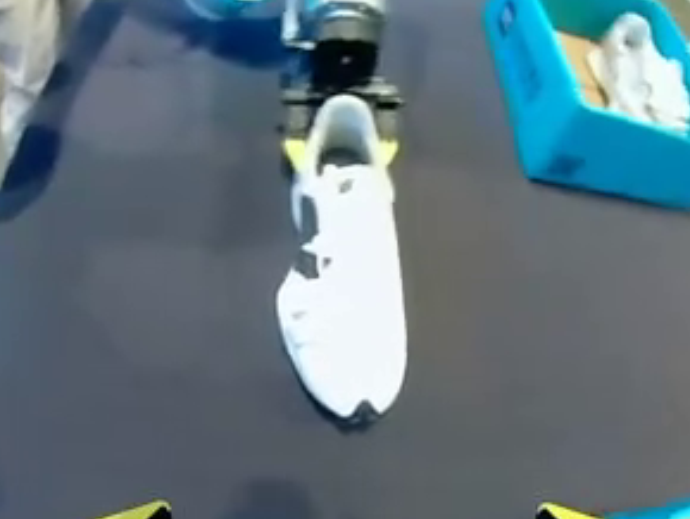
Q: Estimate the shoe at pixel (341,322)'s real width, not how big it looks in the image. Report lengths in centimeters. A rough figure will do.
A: roughly 9 centimeters
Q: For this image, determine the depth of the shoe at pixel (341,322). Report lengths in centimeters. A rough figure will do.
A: 40 centimeters from the camera.
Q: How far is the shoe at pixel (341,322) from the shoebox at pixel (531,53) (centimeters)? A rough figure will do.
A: Roughly 44 centimeters in a straight line.
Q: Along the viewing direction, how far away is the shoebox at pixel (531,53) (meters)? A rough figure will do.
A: 0.54 meters.
